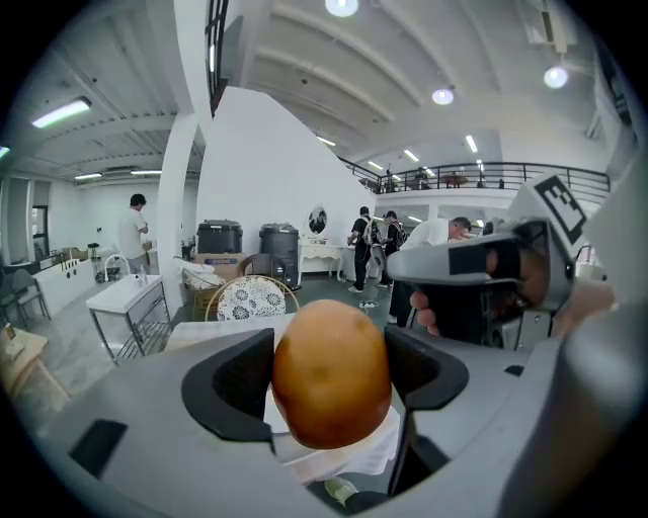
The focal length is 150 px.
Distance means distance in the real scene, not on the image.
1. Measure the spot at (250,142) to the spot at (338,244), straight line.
Straight line: 270.2 cm.
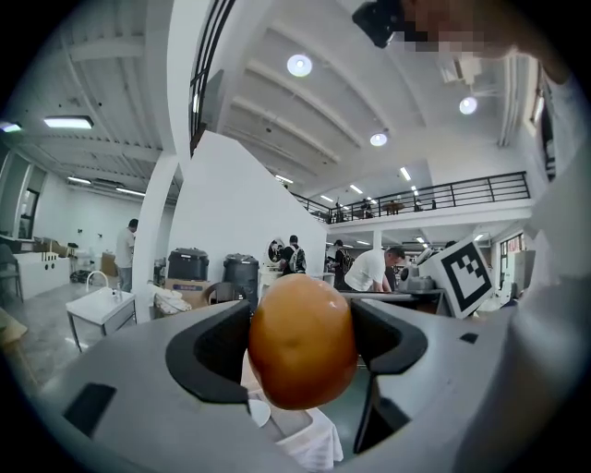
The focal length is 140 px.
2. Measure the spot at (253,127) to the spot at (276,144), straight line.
Straight line: 136.3 cm.
